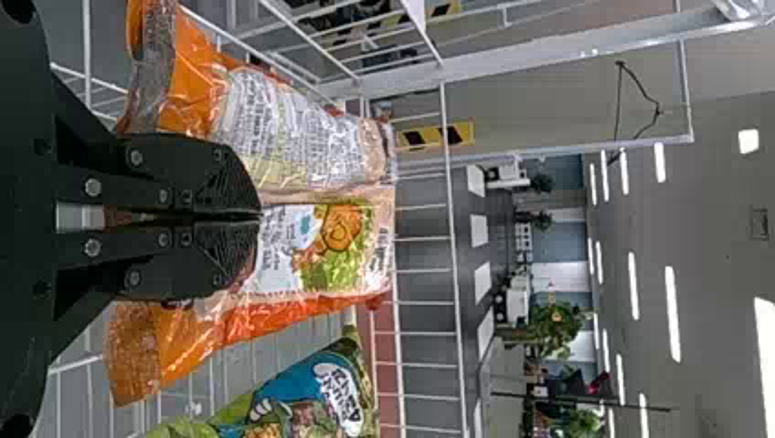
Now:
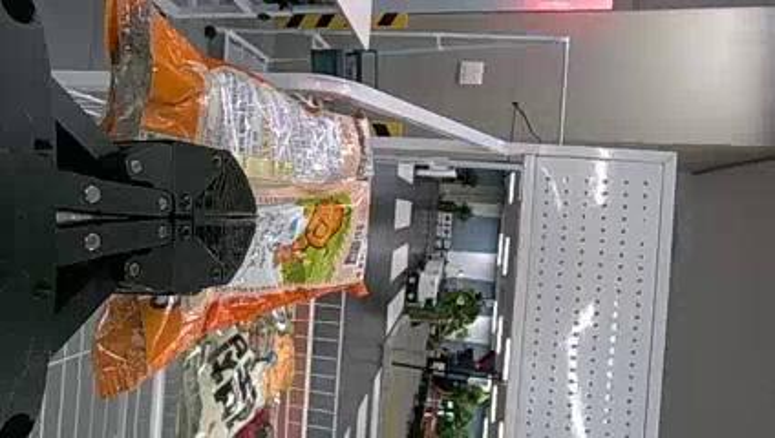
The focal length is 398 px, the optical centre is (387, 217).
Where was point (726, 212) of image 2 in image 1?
out of view
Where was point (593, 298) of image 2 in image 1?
out of view
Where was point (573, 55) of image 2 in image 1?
out of view
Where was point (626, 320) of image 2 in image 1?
out of view
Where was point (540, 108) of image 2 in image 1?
[641, 72]
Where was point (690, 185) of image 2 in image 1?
out of view
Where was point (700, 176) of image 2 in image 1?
out of view
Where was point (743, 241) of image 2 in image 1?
out of view
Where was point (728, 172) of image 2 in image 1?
out of view
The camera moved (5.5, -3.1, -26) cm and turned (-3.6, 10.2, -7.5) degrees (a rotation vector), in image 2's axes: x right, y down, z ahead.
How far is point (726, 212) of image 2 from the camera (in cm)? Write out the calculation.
Same point in image 1: out of view, so can't triangulate
Depth ≈ 228.0 cm
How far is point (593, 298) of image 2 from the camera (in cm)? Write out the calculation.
Same point in image 1: out of view, so can't triangulate
Depth ≈ 53.0 cm
